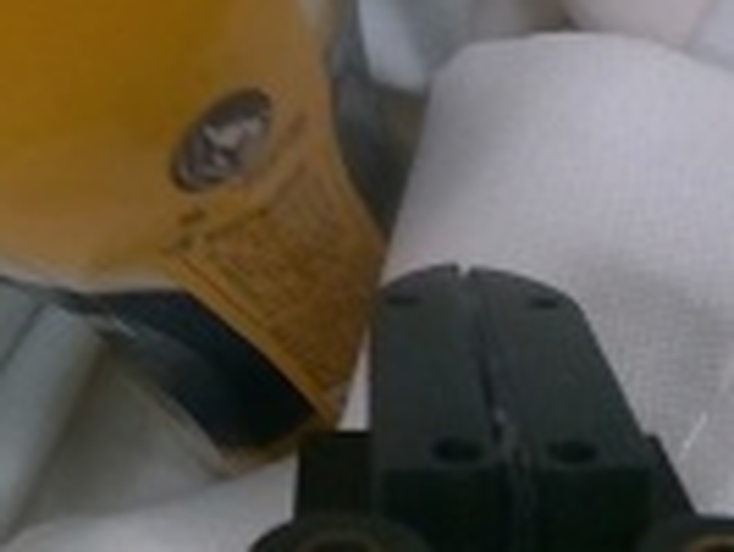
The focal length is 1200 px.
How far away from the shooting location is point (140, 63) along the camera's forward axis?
100 mm

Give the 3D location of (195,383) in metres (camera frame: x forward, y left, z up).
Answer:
(0.161, 0.023, -0.015)

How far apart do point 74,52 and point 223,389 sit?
7.3 centimetres

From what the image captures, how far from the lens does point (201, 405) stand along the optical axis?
0.557ft

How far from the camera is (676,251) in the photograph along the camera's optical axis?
12.0 cm

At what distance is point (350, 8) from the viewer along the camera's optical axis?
10.5 centimetres

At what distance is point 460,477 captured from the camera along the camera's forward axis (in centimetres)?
7.9

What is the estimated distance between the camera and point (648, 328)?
11.9 centimetres

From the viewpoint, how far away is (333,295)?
0.492 feet

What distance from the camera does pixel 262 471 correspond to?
18.2 centimetres

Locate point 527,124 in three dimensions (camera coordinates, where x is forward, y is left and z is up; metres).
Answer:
(0.139, -0.018, 0.017)

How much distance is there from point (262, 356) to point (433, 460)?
0.259 ft

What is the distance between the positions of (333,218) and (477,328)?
34mm

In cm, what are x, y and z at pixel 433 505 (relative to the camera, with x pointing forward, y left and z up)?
(7.9, -0.4, -1.5)

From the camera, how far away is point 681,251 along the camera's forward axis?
0.120 metres

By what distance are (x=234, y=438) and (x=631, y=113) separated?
0.260ft
